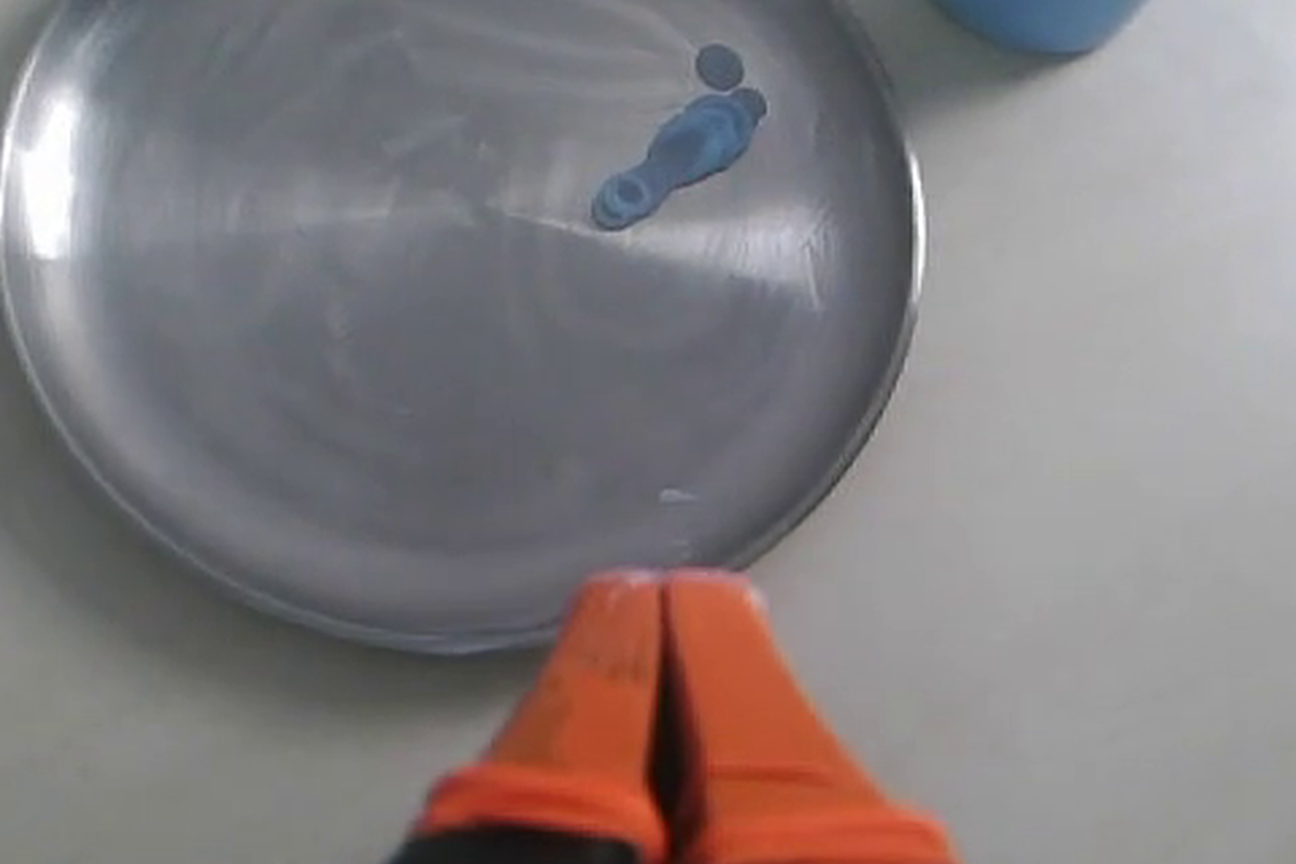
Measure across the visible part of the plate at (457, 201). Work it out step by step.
Actual span: about 25.8 cm
Edges: (32, 381), (876, 62)
Apparent span = sqrt((876 - 32)^2 + (381 - 62)^2) = 902 px
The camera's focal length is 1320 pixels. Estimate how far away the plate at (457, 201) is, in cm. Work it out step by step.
Distance = focal length * actual span / apparent span = 1320 * 25.8 / 902 = 37.8 cm
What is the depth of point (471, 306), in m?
0.381
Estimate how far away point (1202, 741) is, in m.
0.367
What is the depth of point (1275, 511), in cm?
39.5
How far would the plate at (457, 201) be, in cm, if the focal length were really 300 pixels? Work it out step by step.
Distance = focal length * actual span / apparent span = 300 * 25.8 / 902 = 8.6 cm
